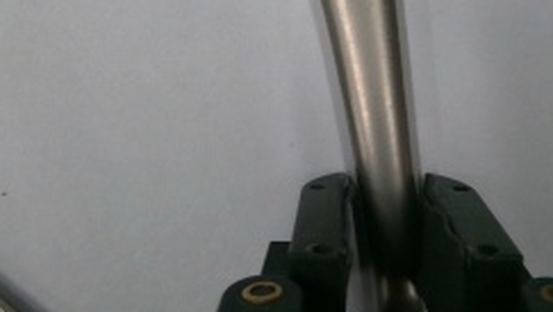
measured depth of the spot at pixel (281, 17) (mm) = 97
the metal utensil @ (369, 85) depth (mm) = 80
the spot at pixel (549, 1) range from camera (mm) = 91
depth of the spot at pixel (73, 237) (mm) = 108
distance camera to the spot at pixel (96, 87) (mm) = 103
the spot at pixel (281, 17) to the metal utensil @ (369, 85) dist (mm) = 27
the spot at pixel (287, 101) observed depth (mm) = 99
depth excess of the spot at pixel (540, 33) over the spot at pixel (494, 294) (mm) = 26
